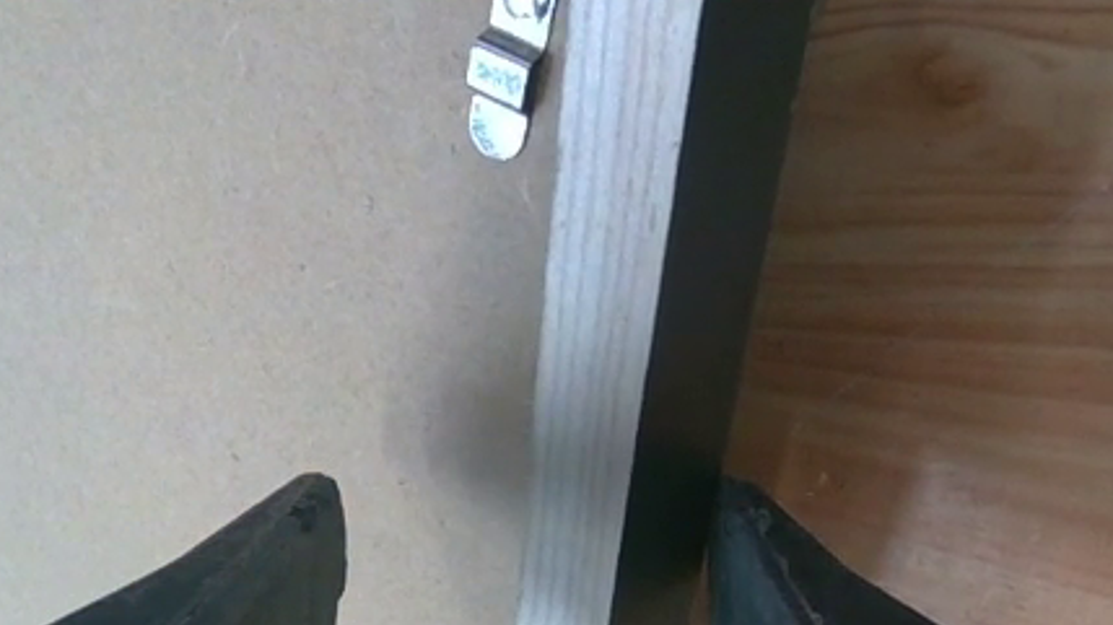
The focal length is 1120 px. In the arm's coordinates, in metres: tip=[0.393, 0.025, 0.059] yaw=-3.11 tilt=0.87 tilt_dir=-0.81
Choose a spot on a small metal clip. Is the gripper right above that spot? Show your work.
Small metal clip: pixel (522, 1)
Spot straight below the gripper: (691, 420)
Gap right in the picture: about -0.001 m
Gap up in the picture: about 0.065 m
Picture right, in the arm's axes = (cos(yaw), sin(yaw)) = (cos(-3.11), sin(-3.11)) = (-1.000, -0.032)
Picture up, in the arm's axes = (-sin(yaw), cos(yaw)) = (0.032, -1.000)
Move = gap right * picture right + gap up * picture up = -0.001 * (-1.000, -0.032) + 0.065 * (0.032, -1.000) = (0.003, -0.065) m
New position = tip + move = (0.393, 0.025) + (0.003, -0.065) = (0.396, -0.040) m
Length of the move = sqrt(0.003^2 + (-0.065)^2) = 0.065 m
Lined up (within 0.02 m)? 0.065 >= 0.02, so no
